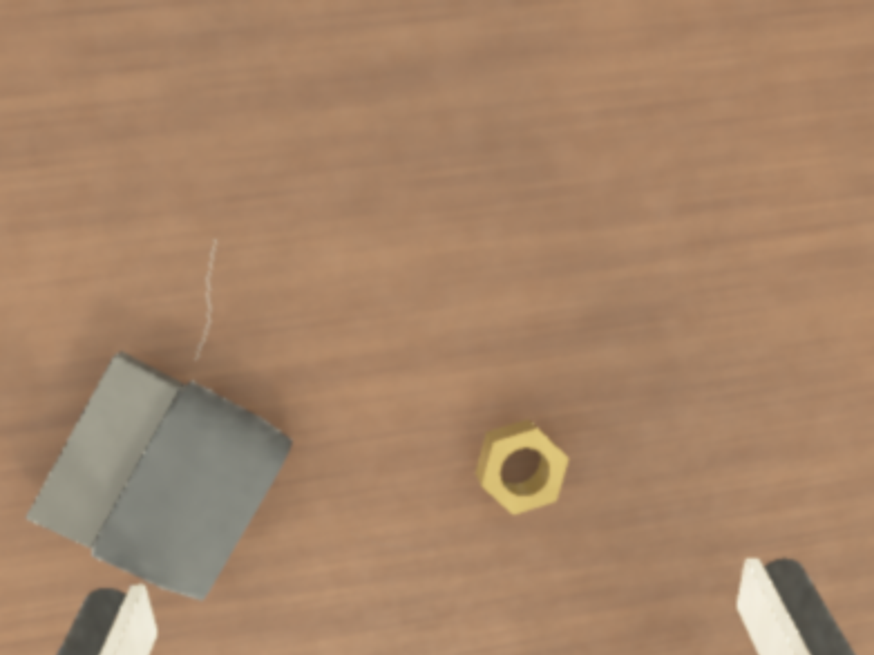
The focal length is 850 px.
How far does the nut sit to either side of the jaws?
The lateral offset of the nut from the gripper fingertips is 1.4 centimeters to the right.
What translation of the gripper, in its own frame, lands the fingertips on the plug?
To touch the plug, the robot must shift its gripper 4.2 centimeters to the left, 1.7 centimeters up and 0.8 centimeters forward.
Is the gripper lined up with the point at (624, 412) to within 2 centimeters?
Nope.
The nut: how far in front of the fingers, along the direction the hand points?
Along the gripper's pointing direction, the nut lies ahead of the fingertips by 1.8 centimeters.
